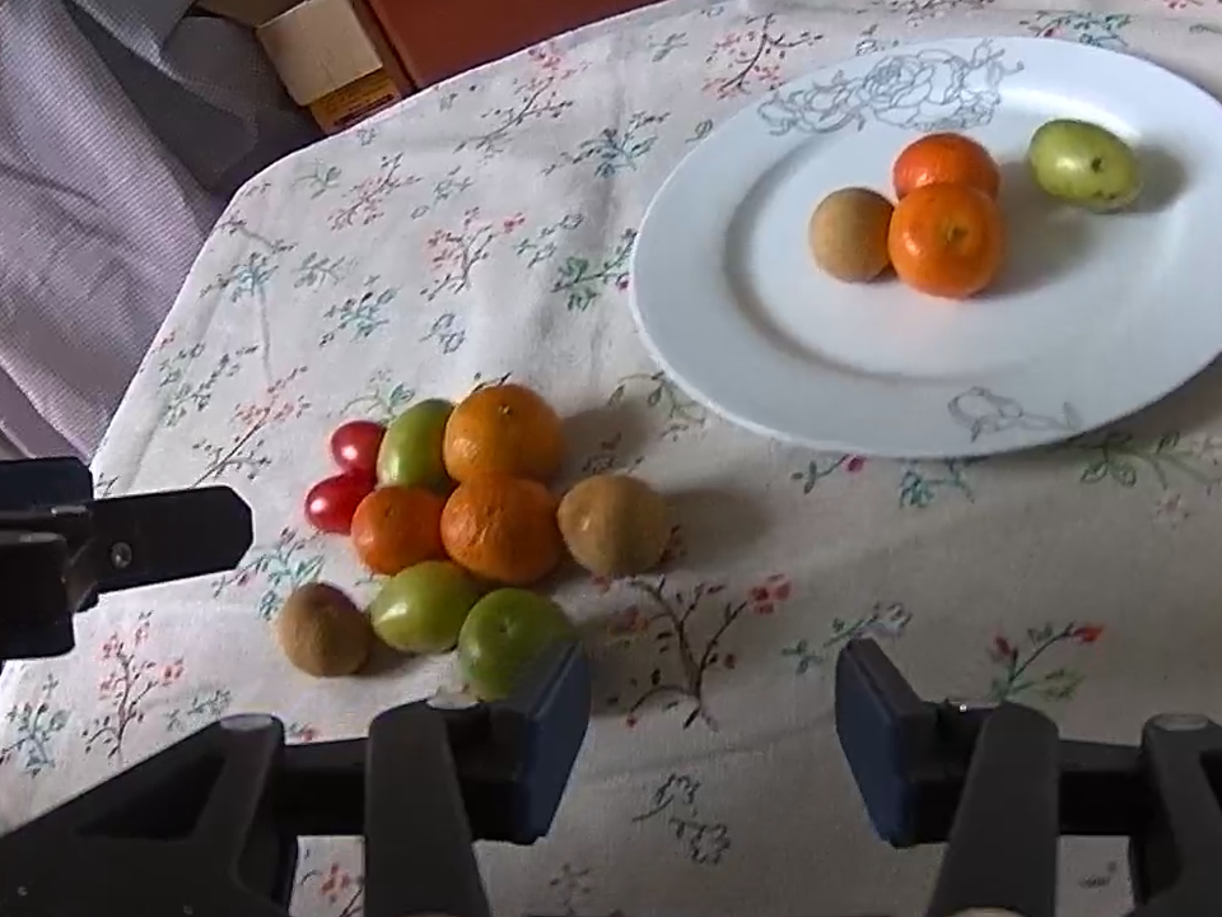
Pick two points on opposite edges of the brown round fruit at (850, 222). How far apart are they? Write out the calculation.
Physical span ≈ 2.8 cm
Edges: (846, 280), (853, 187)
Span in the image = sqrt((853 - 846)^2 + (280 - 187)^2) = 93 px
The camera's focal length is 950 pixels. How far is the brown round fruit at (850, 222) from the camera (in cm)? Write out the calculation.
Distance = focal length * physical span / span in the image = 950 * 2.8 / 93 = 28.6 cm
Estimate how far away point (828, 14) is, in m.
0.39
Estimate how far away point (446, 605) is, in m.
0.24
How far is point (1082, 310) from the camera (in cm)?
24.6
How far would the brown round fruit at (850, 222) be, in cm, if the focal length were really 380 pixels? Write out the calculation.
Distance = focal length * physical span / span in the image = 380 * 2.8 / 93 = 11.4 cm
